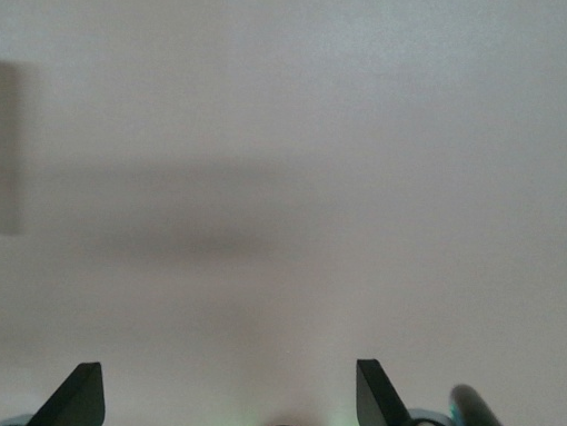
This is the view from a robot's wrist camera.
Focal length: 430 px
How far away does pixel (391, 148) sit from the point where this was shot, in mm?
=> 571
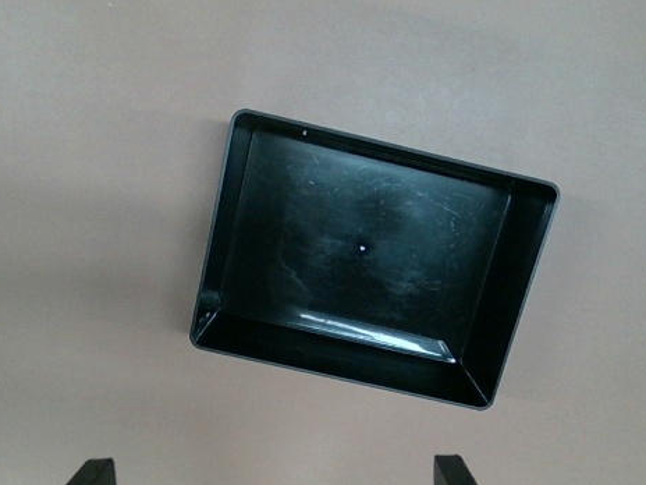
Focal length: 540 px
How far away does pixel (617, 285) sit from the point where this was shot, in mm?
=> 635
